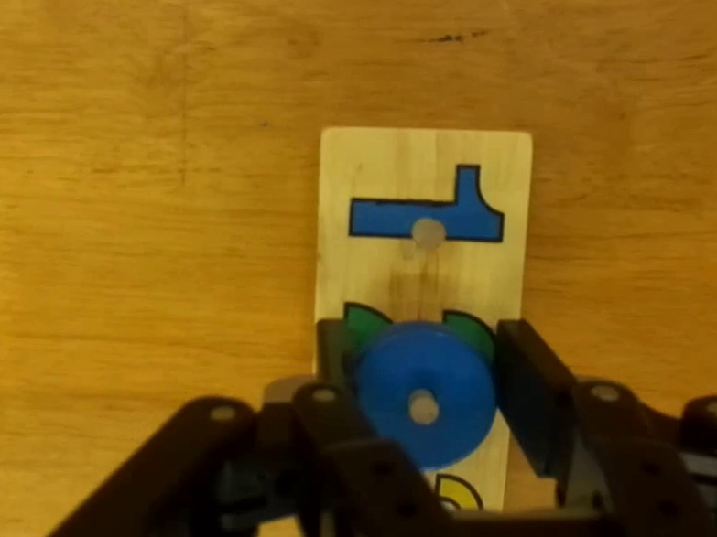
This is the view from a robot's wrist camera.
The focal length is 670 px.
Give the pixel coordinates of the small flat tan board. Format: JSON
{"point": [363, 273]}
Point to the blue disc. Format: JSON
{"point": [423, 355]}
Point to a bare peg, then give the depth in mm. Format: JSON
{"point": [429, 234], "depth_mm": 181}
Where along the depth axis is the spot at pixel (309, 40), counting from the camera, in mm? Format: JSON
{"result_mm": 179}
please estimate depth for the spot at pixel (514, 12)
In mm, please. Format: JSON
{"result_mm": 180}
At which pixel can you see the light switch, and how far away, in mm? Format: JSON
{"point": null, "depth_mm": null}
